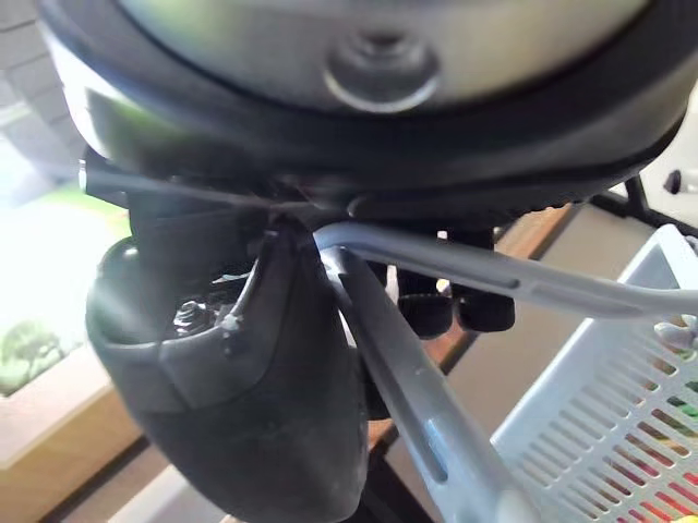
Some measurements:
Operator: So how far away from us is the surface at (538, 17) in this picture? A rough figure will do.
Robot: Around 4 cm.
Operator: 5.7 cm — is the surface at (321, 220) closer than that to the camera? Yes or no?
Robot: No.
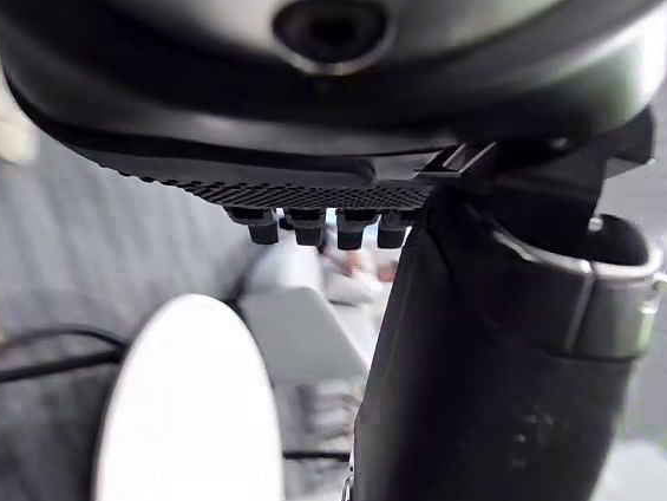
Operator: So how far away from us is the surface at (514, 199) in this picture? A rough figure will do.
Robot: Around 5 cm.
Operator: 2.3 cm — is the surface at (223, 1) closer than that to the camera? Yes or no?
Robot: No.
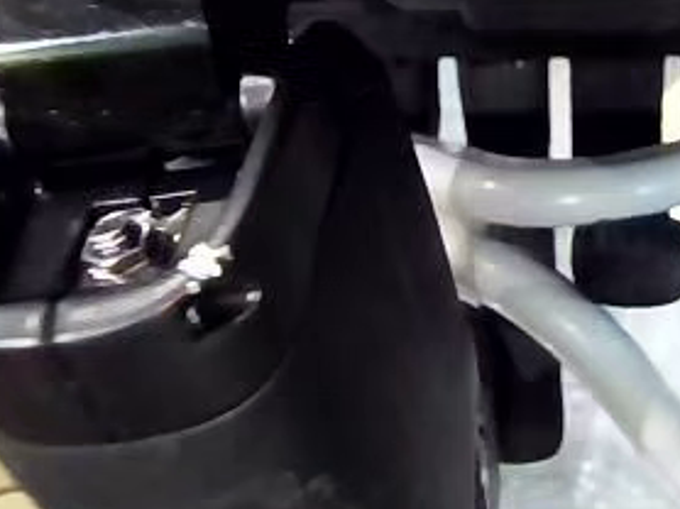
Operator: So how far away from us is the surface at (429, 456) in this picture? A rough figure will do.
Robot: Around 7 cm.
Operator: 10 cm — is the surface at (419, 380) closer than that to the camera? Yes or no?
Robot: Yes.
